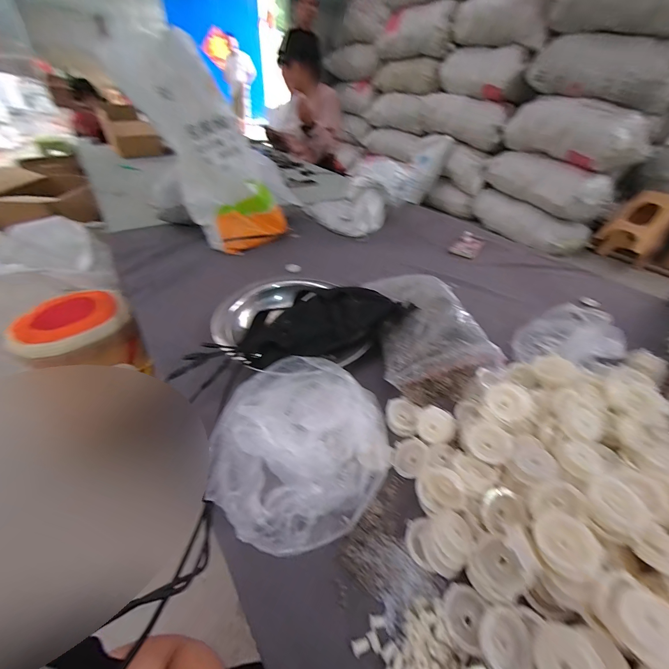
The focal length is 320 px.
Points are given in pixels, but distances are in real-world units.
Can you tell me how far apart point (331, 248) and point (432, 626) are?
972 millimetres

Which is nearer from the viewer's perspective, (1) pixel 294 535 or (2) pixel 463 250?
(1) pixel 294 535

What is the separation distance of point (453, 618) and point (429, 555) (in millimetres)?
56

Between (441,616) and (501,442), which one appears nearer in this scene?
(441,616)

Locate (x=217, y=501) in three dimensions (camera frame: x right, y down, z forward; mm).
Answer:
(-139, 199, 377)

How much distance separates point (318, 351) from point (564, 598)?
0.420m

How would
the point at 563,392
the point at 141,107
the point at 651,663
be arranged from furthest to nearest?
the point at 141,107 > the point at 563,392 > the point at 651,663

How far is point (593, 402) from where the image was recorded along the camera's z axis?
1.576 feet

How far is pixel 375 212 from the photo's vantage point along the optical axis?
1115 mm

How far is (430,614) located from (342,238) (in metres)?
0.989

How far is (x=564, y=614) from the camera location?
330 mm

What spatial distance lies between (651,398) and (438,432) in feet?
1.148

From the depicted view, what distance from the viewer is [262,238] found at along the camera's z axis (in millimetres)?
1026

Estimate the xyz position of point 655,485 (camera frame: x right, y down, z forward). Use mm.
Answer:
(373, 175, 368)

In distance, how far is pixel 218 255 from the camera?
98.4 cm

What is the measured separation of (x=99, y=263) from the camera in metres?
1.185

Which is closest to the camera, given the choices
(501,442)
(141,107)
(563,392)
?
(501,442)

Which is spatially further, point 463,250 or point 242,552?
point 463,250

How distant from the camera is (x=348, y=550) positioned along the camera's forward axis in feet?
1.206

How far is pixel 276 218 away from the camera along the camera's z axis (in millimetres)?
1008

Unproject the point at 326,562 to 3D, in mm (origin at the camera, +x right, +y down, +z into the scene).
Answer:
(-9, 266, 370)

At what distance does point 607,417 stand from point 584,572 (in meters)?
0.278

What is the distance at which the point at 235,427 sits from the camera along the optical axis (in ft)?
1.396
